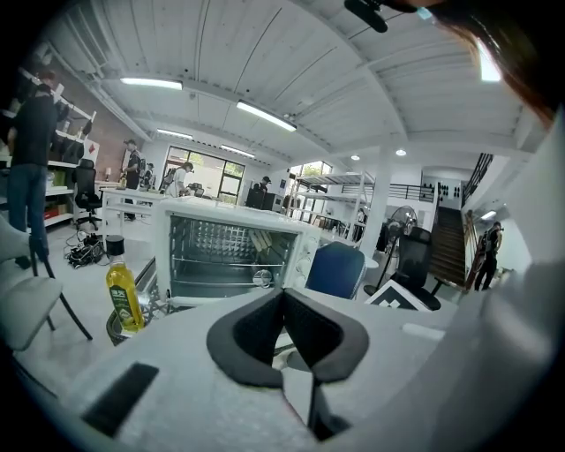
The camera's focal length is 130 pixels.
Give me the range from the camera to pixel (359,143). Roughly is fine. approx. 8 ft
Give me the range from the camera to pixel (182,128). Roughly is fine. approx. 9 ft
Give me the range from the camera to pixel (311,107). Roughly is fine. approx. 7 ft
Give me the range from the camera to pixel (248,101). Roughly is fine. approx. 7 ft
How distant is pixel (170,227) from pixel (263,254)? Roughly is fine. approx. 1 ft
Who's closer to the camera, pixel (263,254) or pixel (222,281)? pixel (222,281)
Say how far pixel (359,143) is from pixel (311,107). Roughly is fine. approx. 5 ft
